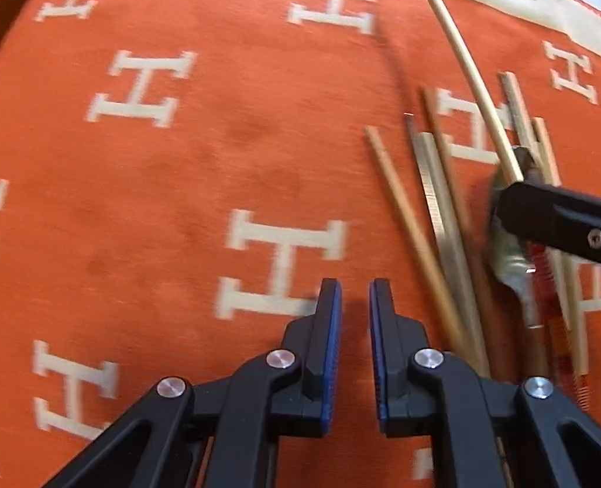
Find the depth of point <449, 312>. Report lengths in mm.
roughly 142 mm
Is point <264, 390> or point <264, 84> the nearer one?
point <264, 390>
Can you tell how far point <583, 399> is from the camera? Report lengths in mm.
roughly 141 mm
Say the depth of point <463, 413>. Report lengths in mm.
roughly 62 mm
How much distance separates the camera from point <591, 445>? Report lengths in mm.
roughly 44 mm
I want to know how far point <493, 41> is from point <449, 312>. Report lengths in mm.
roughly 168 mm
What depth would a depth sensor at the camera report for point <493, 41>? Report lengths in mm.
roughly 177 mm
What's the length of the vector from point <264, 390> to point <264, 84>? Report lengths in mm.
roughly 136 mm
